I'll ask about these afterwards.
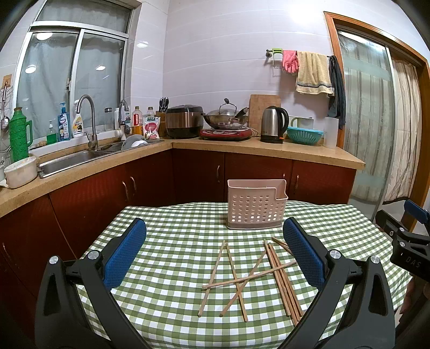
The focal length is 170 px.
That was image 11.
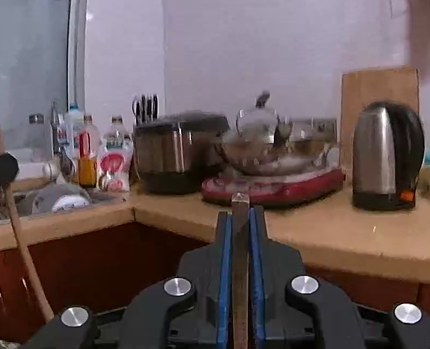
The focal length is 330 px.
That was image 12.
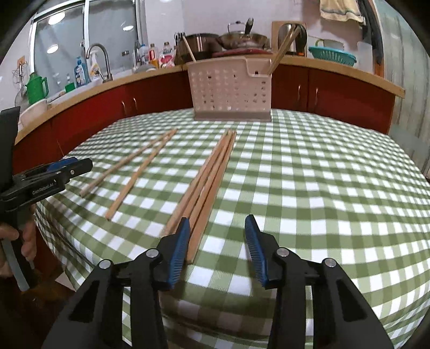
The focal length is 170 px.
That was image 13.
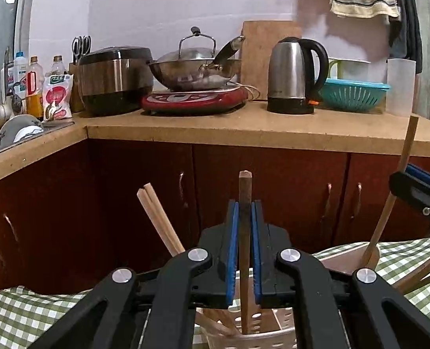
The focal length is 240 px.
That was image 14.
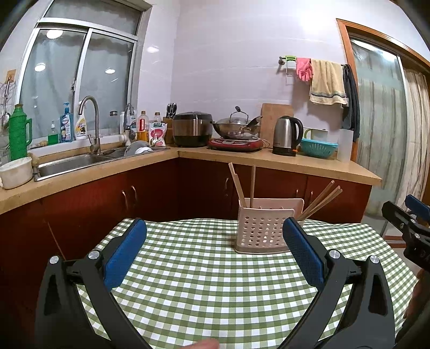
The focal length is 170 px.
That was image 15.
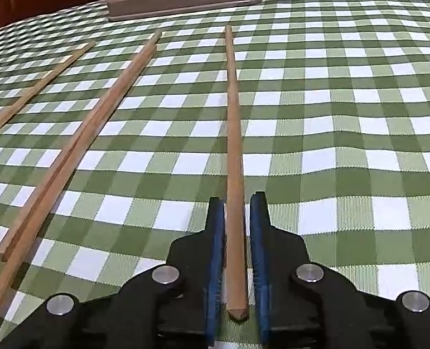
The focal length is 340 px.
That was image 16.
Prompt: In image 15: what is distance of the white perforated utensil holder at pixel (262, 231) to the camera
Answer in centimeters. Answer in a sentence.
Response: I'd say 38.9 cm.

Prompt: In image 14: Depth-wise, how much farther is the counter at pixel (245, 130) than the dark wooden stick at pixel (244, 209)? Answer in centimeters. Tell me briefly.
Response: Estimated 39.4 cm.

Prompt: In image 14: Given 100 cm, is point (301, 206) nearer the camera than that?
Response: yep

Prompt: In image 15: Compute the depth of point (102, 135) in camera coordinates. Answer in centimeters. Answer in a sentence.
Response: I'd estimate 106.5 cm.

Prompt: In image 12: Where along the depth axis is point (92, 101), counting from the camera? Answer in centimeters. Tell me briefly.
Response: Roughly 138.0 cm from the viewpoint.

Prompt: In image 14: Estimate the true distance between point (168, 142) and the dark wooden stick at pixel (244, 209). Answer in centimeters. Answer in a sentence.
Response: It's about 50.2 cm.

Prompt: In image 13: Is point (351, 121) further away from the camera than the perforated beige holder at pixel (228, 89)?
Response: yep

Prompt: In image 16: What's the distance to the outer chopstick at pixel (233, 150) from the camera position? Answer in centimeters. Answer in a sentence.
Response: It's roughly 15.9 cm from the lens.

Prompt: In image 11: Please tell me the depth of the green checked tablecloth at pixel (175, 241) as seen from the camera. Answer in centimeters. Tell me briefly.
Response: Somewhere near 43.6 cm.

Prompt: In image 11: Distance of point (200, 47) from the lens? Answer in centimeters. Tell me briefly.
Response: 127.4 cm or so.

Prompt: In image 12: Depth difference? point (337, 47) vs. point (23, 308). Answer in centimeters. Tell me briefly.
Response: Roughly 33.9 cm.

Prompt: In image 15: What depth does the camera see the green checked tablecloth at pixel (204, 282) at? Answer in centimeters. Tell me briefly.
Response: Close to 31.7 cm.

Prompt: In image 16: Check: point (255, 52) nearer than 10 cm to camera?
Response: nope

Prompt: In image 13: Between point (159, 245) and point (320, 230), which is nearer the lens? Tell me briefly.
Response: Point (159, 245), I think.

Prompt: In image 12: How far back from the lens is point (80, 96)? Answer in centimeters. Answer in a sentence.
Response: The camera is 136.7 cm from point (80, 96).

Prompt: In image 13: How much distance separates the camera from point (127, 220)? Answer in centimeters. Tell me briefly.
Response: 15.0 cm, roughly.

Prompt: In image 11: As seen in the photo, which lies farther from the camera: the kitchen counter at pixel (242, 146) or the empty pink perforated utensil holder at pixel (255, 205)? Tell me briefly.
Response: Farther: the kitchen counter

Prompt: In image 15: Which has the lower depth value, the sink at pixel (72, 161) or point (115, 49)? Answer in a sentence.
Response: The nearer one is the sink at pixel (72, 161).

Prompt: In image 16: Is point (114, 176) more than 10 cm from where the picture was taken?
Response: yep

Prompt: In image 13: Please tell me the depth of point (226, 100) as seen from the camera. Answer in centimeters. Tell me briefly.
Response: Maybe 32.9 cm.

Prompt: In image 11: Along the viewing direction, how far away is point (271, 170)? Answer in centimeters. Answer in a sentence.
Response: It's roughly 82.5 cm from the lens.

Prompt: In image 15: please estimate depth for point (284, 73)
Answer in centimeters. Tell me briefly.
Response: 106.1 cm or so.

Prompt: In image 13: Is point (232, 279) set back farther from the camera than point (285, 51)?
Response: nope

